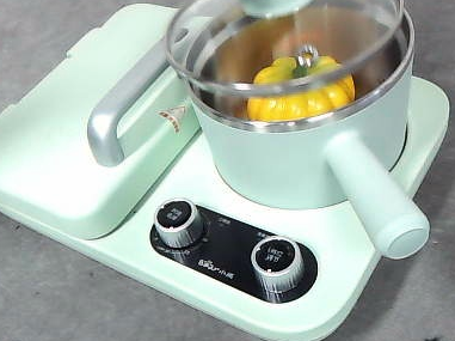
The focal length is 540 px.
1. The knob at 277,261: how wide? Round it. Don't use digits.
Three centimetres.
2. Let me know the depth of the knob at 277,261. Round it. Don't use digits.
Thirty-five centimetres.
